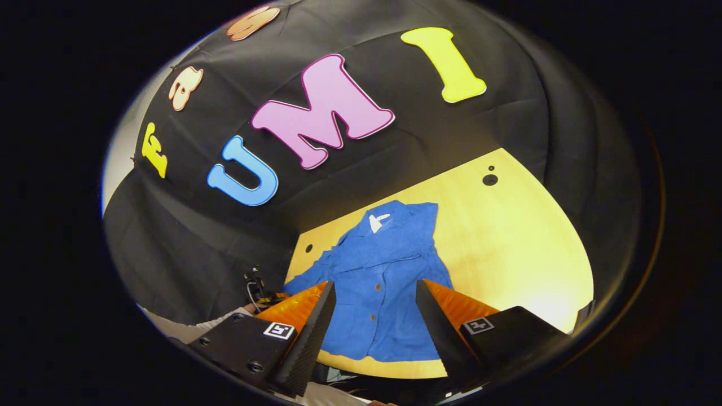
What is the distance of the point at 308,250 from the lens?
838 mm

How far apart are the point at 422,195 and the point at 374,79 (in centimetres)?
46.1

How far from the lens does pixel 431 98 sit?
1.272 ft

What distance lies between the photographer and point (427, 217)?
53.8 centimetres

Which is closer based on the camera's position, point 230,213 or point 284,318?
point 284,318

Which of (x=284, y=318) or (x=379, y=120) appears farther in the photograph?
(x=379, y=120)

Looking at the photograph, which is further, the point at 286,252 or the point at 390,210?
the point at 286,252

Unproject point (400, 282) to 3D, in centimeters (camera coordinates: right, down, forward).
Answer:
(10.5, 23.4, 45.2)

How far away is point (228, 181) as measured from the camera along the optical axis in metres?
0.597

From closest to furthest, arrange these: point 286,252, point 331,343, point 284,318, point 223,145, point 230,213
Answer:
point 284,318, point 331,343, point 223,145, point 230,213, point 286,252

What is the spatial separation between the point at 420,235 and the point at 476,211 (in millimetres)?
189

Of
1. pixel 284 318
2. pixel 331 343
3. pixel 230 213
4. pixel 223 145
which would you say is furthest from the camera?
pixel 230 213

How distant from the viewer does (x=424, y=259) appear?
1.490 ft

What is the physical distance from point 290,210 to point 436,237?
0.614 metres

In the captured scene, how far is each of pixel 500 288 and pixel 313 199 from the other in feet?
2.363

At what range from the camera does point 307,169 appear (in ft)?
1.942

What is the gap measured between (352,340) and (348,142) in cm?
66.3

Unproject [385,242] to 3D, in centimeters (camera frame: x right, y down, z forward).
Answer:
(7.7, 13.3, 58.5)

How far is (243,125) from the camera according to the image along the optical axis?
1.418 feet

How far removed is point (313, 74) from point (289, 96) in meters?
0.099

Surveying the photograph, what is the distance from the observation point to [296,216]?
81.0 centimetres

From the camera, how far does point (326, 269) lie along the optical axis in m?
0.669

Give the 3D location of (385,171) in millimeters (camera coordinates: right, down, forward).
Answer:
(83, -143, 624)
